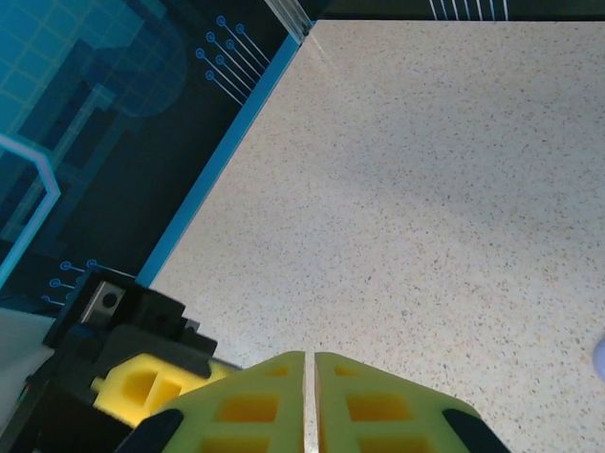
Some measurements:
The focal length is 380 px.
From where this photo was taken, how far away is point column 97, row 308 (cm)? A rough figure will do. 14
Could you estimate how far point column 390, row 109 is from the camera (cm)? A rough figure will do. 57
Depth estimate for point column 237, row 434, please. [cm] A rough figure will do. 6
